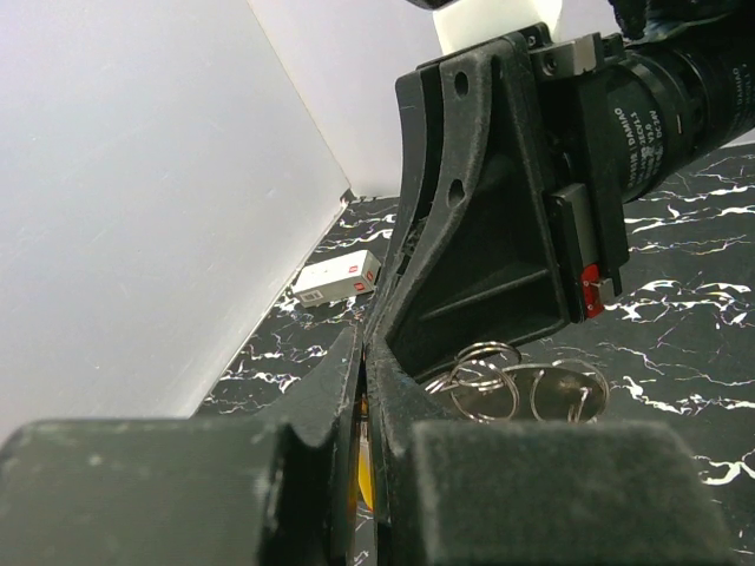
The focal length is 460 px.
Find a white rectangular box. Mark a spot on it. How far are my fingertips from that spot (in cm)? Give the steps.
Where the fingertips would meet: at (363, 345), depth ≈ 14.9 cm
White rectangular box: at (347, 276), depth ≈ 61.7 cm
Ahead = object depth − fingertip depth = 61.7 − 14.9 = 46.8 cm
Right of the fingertips ≈ -2.7 cm
Down from the fingertips ≈ -3.2 cm
Distance = √(ahead² + right² + down²) = √(46.8² + (-2.7)² + (-3.2)²) = 47.0 cm
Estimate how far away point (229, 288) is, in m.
0.70
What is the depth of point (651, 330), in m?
0.39
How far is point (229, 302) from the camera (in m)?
0.70
